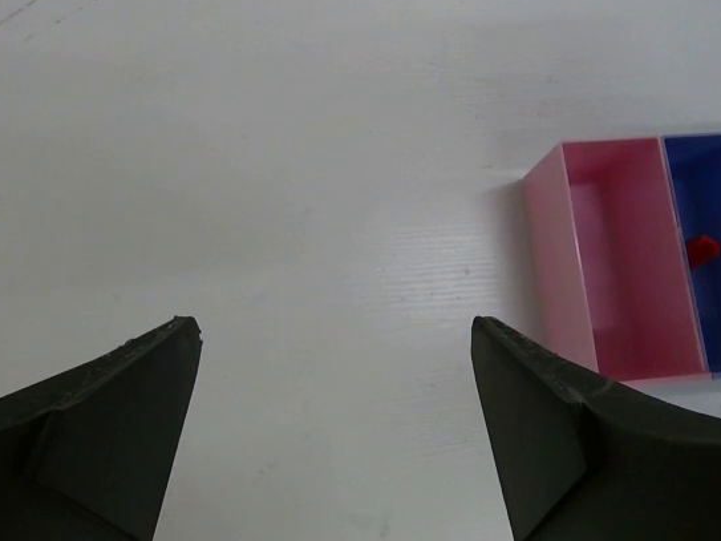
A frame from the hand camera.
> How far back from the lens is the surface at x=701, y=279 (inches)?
16.3 in
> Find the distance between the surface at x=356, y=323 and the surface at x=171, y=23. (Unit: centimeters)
29.1 cm
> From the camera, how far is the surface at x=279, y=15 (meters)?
0.435 m
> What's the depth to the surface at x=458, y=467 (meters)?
0.377 m
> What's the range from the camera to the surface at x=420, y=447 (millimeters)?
377 mm
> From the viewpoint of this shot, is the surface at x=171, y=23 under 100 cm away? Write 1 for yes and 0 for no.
1
